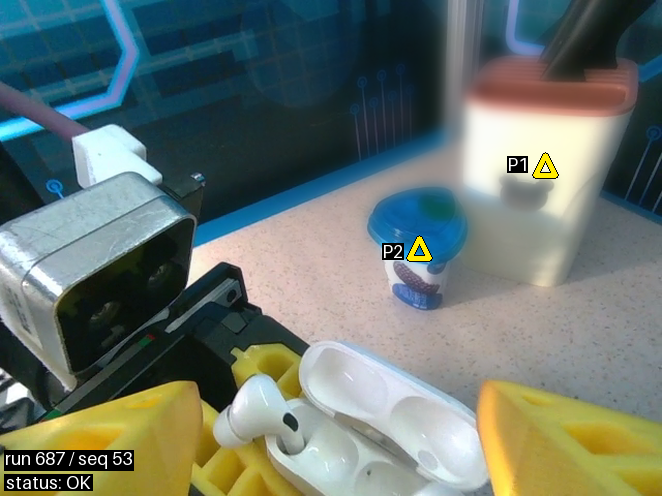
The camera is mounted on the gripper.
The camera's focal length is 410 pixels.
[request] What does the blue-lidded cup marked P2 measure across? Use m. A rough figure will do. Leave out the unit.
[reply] 0.09
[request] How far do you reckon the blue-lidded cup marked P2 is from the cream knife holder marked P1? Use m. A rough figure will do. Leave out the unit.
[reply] 0.13
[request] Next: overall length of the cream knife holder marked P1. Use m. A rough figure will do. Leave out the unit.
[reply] 0.21
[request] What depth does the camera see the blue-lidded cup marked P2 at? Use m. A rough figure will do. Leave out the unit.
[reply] 0.38
